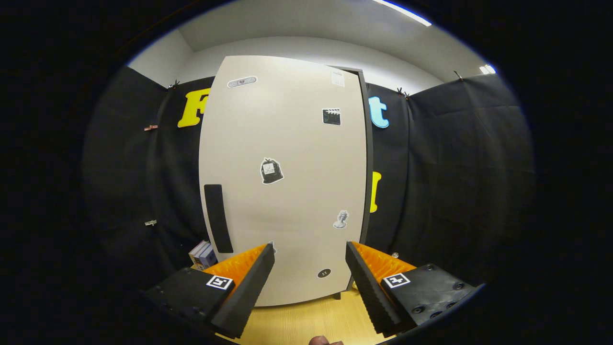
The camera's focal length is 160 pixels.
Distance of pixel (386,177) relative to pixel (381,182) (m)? Looks like 0.052 m.
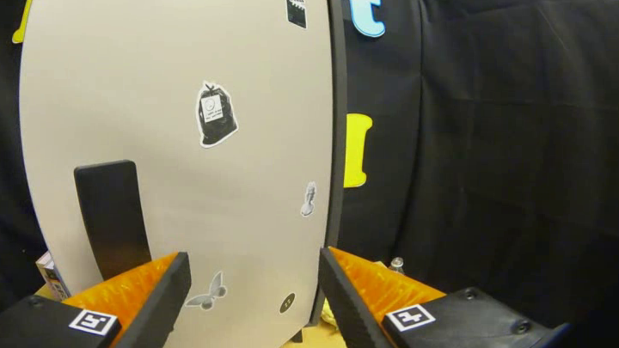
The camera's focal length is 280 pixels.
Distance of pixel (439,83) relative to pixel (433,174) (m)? Looks like 0.408 m.
